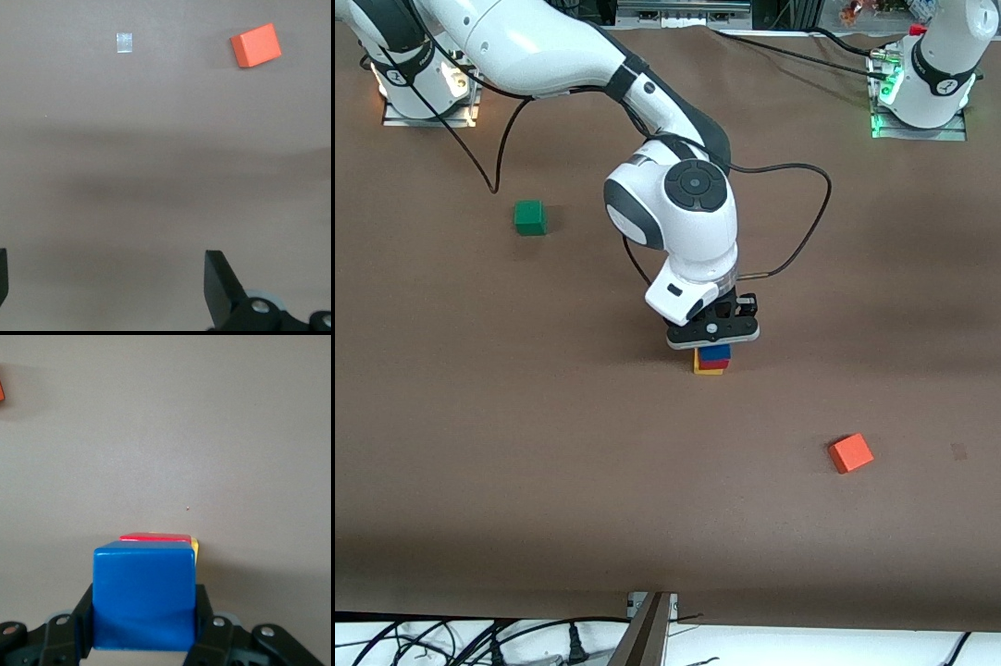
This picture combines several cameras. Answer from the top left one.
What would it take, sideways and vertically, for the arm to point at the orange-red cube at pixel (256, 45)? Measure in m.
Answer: 0.195 meters to the right; 0.157 meters up
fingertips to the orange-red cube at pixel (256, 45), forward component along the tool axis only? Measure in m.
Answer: Around 0.333 meters
